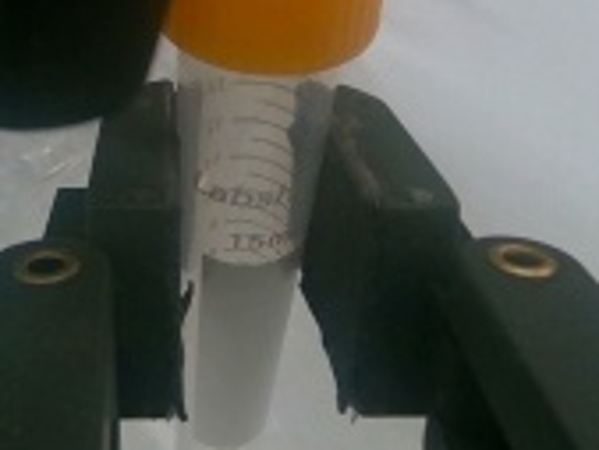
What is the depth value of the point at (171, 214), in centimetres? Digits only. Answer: 6.8
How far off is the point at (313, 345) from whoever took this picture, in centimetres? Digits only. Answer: 19.8
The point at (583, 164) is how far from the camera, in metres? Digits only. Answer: 0.237
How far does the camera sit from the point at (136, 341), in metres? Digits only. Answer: 0.075
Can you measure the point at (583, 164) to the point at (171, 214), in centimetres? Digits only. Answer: 19.4
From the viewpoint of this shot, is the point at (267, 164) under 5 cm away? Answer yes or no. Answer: No.
